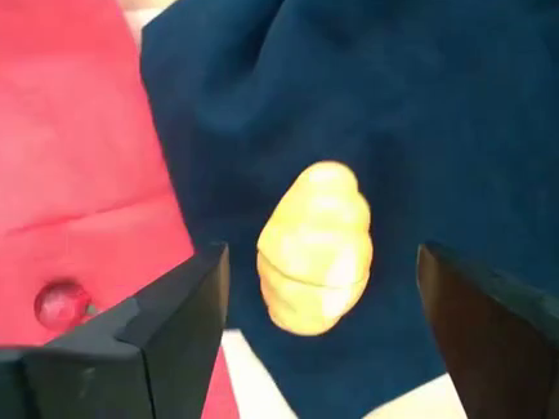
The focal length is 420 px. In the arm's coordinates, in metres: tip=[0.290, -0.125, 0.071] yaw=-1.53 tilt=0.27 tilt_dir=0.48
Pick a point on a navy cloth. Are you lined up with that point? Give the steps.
Navy cloth: at (487, 124)
Spot straight below the gripper: (332, 226)
Gap right in the image ≈ 0.064 m
Gap up in the image ≈ 0.037 m
Image right, in the arm's axes = (cos(yaw), sin(yaw)) = (cos(-1.53), sin(-1.53)) = (0.041, -0.999)
Image up, in the arm's axes = (-sin(yaw), cos(yaw)) = (0.999, 0.041)
Move = gap right × image right + gap up × image up = 0.064 × (0.041, -0.999) + 0.037 × (0.999, 0.041) = (0.040, -0.062) m
Target = tip + move = (0.290, -0.125) + (0.040, -0.062) = (0.330, -0.187) m
Distance to move = √(0.040² + (-0.062)²) = 0.074 m
Lined up (within 0.02 m)? 0.074 ≥ 0.02, so no
